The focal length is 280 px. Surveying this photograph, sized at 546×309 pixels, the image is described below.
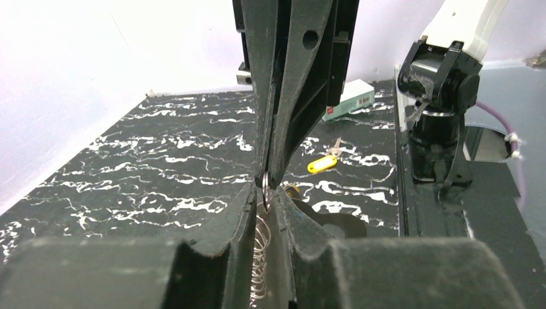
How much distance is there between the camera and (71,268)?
1.23 inches

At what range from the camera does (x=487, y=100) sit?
49.2 centimetres

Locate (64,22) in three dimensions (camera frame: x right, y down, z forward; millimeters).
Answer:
(-480, -316, 647)

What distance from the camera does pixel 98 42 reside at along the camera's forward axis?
73.0 centimetres

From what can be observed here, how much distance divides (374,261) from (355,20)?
16.6 cm

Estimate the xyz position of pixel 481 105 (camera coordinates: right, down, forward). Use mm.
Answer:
(365, -88, 469)

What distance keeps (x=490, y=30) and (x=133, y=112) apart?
80.2cm

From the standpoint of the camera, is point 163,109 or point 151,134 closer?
point 151,134

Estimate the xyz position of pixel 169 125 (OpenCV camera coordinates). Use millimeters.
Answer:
(-242, -78, 680)

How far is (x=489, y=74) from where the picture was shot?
1.819 ft

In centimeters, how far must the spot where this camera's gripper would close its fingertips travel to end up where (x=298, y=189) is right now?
27.4

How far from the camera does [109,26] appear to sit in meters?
0.76

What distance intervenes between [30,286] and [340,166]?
0.43m

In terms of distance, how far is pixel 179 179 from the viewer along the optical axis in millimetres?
499

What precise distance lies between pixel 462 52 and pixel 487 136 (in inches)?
6.87

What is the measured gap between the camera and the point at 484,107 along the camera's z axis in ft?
1.52

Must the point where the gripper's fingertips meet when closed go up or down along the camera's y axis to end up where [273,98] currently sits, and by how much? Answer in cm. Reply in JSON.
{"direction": "up", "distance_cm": 4.9}

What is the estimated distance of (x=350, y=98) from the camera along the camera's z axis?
1.766 feet

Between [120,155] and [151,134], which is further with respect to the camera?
[151,134]

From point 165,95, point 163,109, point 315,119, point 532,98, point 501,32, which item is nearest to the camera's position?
point 315,119

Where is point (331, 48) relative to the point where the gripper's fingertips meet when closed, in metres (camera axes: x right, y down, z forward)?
(0.040, -0.081, 0.013)

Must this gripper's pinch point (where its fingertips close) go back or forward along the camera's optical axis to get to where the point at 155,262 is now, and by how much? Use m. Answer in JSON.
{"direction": "back", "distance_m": 0.112}

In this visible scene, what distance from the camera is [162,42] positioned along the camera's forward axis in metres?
0.78

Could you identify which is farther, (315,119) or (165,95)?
(165,95)

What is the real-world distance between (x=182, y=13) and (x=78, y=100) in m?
0.34

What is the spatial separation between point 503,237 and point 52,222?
0.66 meters

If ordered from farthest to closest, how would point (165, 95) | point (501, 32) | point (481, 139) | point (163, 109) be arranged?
1. point (165, 95)
2. point (163, 109)
3. point (501, 32)
4. point (481, 139)
